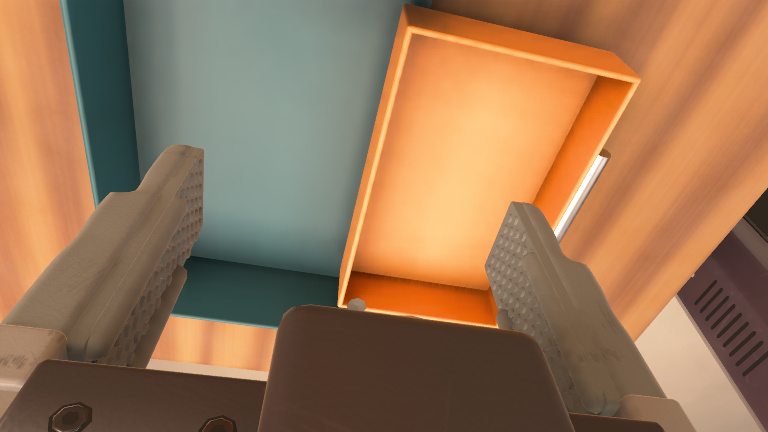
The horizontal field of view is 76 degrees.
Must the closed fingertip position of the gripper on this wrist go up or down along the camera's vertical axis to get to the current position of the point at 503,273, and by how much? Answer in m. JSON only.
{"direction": "down", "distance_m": 0.019}

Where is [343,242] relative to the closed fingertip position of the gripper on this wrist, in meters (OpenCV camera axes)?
(-0.019, 0.019, 0.179)

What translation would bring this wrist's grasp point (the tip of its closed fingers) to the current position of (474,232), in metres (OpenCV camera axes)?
(0.067, 0.012, 0.159)

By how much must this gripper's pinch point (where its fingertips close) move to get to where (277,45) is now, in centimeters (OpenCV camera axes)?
(-4.6, -8.7, 9.5)

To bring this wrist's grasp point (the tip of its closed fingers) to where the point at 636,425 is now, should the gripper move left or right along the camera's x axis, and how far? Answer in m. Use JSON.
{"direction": "right", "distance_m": 0.049}

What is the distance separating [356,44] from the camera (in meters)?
0.254

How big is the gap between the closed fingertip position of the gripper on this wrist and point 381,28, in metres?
0.131

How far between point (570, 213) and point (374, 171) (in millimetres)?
116

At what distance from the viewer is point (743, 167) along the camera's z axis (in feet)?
1.013

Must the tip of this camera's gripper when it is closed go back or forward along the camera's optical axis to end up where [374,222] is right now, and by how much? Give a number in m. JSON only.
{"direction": "forward", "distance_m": 0.152}

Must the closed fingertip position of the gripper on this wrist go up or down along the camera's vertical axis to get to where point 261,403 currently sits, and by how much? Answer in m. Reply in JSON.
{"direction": "down", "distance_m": 0.027}

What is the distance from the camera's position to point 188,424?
0.063 m

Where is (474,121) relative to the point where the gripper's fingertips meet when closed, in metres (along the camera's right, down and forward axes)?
(0.058, -0.050, 0.110)

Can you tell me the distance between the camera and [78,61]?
0.676 feet

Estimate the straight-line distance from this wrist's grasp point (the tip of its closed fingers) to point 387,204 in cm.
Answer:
14.4

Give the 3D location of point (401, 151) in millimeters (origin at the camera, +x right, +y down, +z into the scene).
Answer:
(10, -37, 279)

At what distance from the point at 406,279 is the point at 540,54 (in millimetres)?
180

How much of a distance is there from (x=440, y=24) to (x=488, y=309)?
0.649 feet

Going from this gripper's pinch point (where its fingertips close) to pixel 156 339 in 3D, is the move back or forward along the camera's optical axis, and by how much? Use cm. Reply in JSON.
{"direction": "back", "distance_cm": 4.4}

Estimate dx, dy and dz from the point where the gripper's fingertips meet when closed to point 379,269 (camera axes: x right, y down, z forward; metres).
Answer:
(0.006, 0.038, 0.178)
